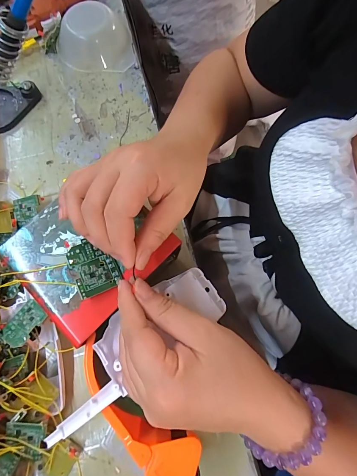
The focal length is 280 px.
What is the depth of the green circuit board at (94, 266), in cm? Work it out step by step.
Endpoints: (83, 240), (104, 291)
Actual size ≈ 4.4 cm
Size in the image = sqrt((104 - 83)^2 + (291 - 240)^2) = 55 px
Distance from the camera = focal length * actual size / size in the image = 280 * 4.4 / 55 = 22.4 cm
